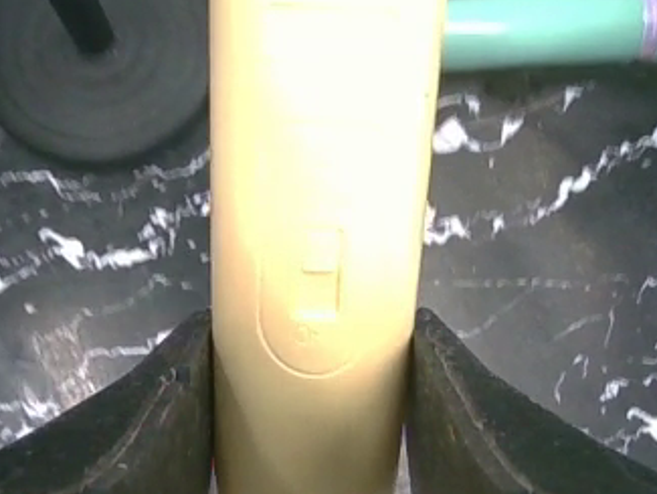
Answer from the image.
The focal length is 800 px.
The camera is separated from the point at column 59, row 31 by 35.4 centimeters.
The 3D distance between the point at column 128, row 29 and the handle located at column 316, row 258 comes to 27.9 centimeters.
When the handle located at column 316, row 258 and the point at column 536, row 104 are compared by camera distance, the farther is the point at column 536, row 104.
Relative to the camera, the point at column 118, row 320 sits at a depth of 34.2 centimeters.
Looking at the point at column 251, row 185 and the point at column 128, row 29, what sits nearer the lens is the point at column 251, row 185.
